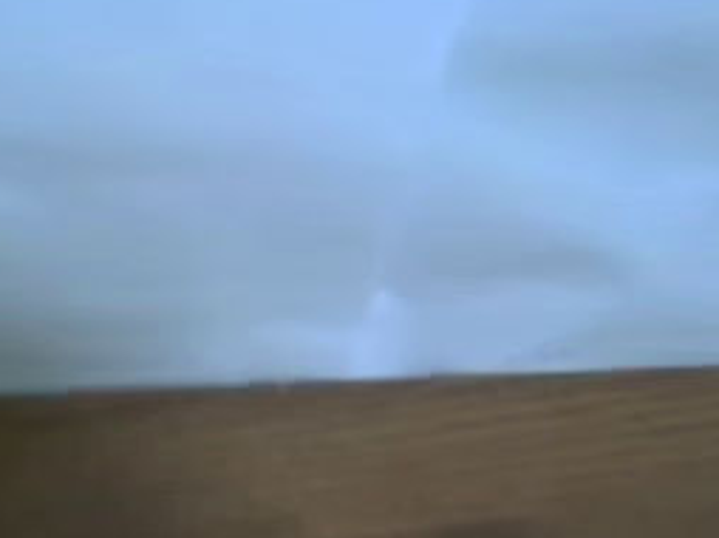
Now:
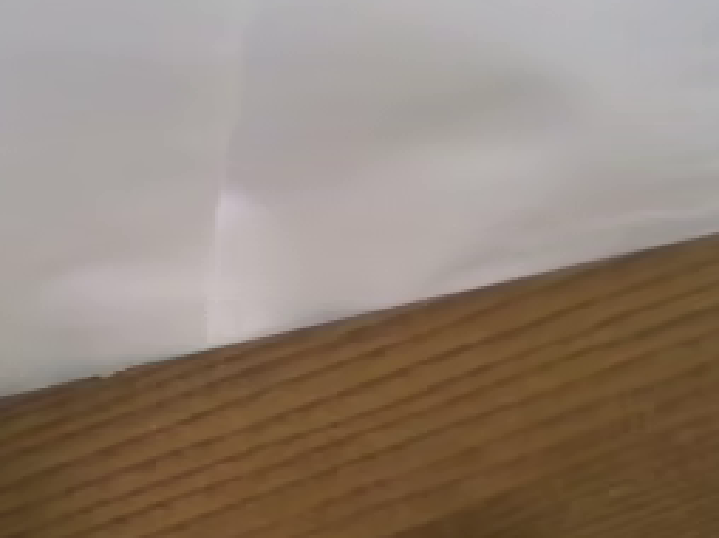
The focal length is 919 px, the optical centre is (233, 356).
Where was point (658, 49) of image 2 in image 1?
[700, 241]
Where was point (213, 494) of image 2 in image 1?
[333, 477]
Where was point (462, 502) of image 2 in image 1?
[493, 518]
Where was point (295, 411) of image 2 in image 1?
[398, 435]
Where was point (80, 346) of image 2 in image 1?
[267, 365]
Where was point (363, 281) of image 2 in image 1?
[464, 355]
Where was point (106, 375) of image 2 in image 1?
[279, 385]
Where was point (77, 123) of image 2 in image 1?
[296, 243]
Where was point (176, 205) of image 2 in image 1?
[346, 293]
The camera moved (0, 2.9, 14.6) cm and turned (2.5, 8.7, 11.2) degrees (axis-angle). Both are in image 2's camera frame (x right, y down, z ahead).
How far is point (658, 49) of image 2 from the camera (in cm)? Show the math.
Same point in image 1: (700, 241)
Lens distortion: small
Without the rotation = (700, 241) rotated by (-2.5, -8.7, -11.2) degrees = (510, 217)
Disparity in y = 217 - 49 = 168 px
Pixels from centre = 217 - 356 = -139 px
Depth = (focal length · move down - pixels from centre · move ahead) / disparity = (919 · 2.9 - (-139) · 14.6) / 168 = (2665.1 - (-2029.4)) / 168 = 4694.5 / 168 = 27.9 cm
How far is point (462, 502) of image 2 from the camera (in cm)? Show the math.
Same point in image 1: (493, 518)
Lens distortion: small
Without the rotation = (493, 518) rotated by (-2.5, -8.7, -11.2) degrees = (379, 514)
Disparity in x = 379 - 462 = -83 px
Pixels from centre = 379 - 233 = 146 px
Depth = (focal length · move right - pixels from centre · move ahead) / disparity = (919 · 0 - 146 · 14.6) / (-83) = (0 - 2131.6) / (-83) = -2131.6 / (-83) = 25.7 cm
